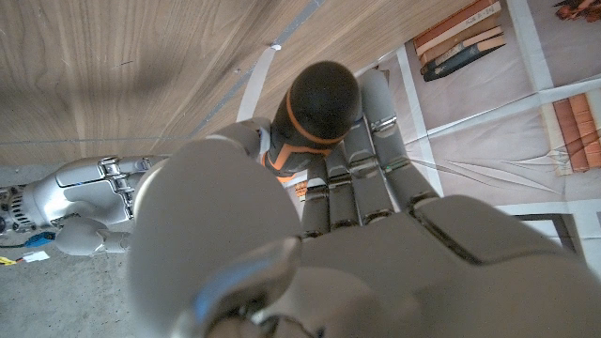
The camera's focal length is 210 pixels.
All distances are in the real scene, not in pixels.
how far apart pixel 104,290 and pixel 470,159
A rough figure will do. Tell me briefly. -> I get 107 centimetres.
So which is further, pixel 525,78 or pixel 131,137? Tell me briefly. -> Pixel 131,137, by depth.
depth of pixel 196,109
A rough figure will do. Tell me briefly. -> The camera is 52 centimetres from pixel 196,109.
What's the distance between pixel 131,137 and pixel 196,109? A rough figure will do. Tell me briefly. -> About 24 centimetres.
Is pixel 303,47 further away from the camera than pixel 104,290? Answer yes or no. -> no
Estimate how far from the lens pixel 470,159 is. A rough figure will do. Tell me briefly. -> 39 centimetres.
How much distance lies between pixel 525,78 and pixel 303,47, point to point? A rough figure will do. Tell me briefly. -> Approximately 36 centimetres.
